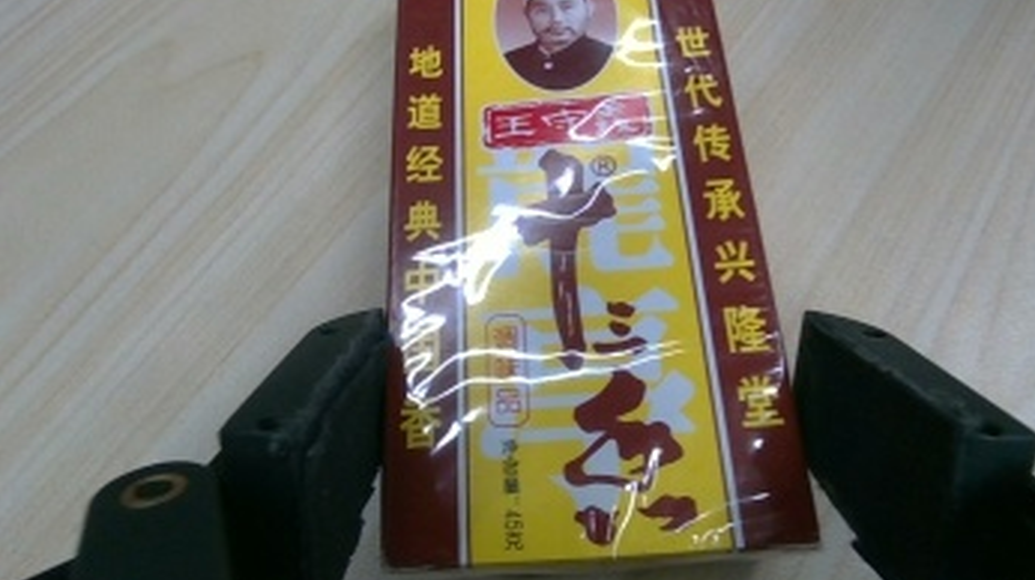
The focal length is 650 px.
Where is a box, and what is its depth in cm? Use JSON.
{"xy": [590, 255], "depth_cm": 10.0}
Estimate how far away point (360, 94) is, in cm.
14.5
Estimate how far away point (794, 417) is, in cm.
7.8
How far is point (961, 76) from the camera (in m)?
0.138
